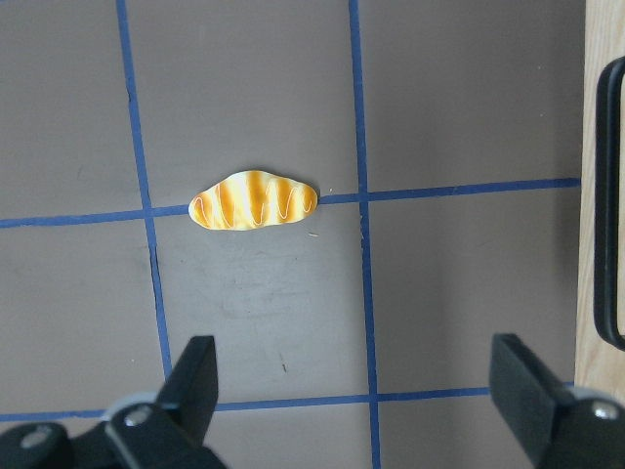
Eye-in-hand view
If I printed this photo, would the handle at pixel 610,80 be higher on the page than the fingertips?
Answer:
Yes
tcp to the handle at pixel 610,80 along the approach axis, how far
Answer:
Roughly 121 mm
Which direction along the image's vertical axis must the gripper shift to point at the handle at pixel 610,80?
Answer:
Up
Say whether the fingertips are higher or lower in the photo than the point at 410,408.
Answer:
Higher
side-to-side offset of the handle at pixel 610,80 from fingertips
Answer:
Right: 148 mm
